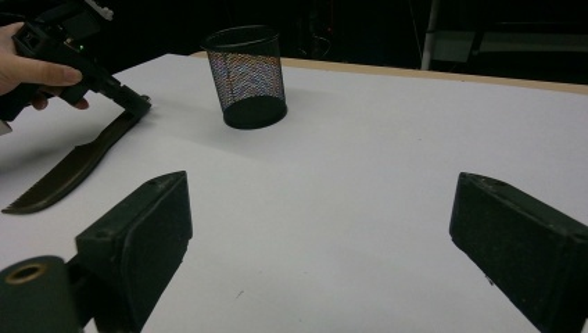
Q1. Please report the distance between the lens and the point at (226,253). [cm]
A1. 21.8 centimeters.

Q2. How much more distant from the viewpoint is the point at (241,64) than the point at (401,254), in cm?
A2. 11.3 centimeters.

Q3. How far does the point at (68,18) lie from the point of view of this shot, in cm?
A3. 31.6 centimeters.

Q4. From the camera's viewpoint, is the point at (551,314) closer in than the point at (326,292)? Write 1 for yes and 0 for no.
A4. 1

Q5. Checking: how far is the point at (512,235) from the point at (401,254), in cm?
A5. 13.7 centimeters.

